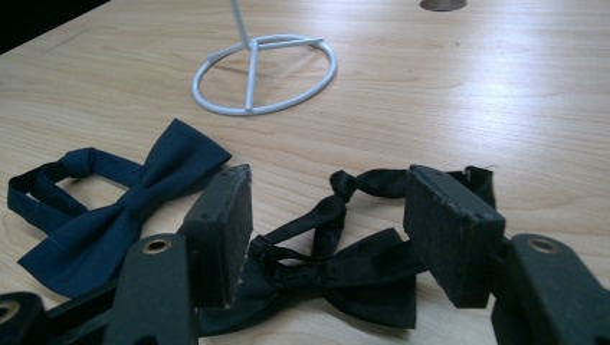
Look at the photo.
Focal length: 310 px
- Distance of point [282, 130] from the lens in inches?
- 9.2 inches
- Distance of point [350, 226] from the lens in inches?
- 6.7 inches
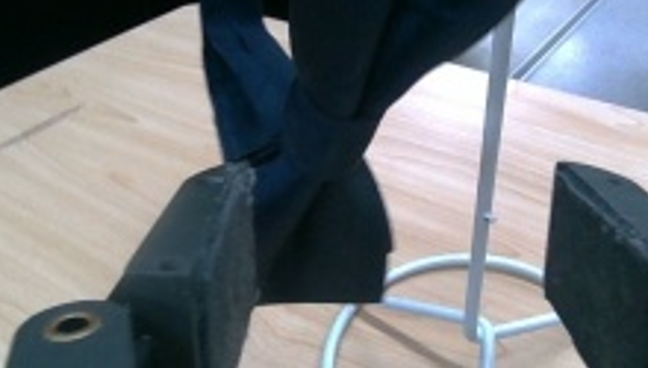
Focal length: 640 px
- Distance of point [605, 86] from the lens in inches?
- 69.5 inches
- Distance of point [39, 7] from the lens in inches?
- 47.9 inches
